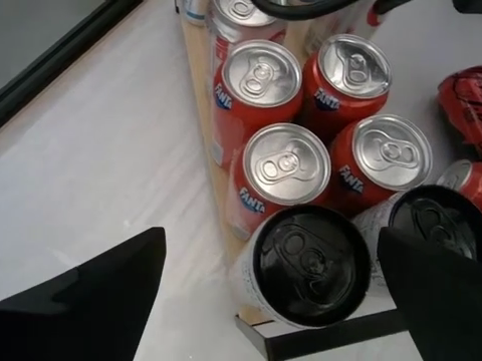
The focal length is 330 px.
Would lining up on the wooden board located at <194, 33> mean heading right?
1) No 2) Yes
1
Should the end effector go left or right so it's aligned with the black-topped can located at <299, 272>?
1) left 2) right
2
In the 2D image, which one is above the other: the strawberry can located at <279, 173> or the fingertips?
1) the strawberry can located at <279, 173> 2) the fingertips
1
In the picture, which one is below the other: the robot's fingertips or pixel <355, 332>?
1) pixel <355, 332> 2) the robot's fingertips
1
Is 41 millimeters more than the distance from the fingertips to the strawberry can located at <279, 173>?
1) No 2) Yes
1
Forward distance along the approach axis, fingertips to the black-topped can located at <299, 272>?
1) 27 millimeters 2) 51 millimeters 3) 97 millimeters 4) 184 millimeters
1
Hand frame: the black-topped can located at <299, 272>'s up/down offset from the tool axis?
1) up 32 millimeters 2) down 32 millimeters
2
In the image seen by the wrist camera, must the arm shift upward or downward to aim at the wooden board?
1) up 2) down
1
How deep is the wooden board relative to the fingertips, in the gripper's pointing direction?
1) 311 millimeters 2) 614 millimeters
1
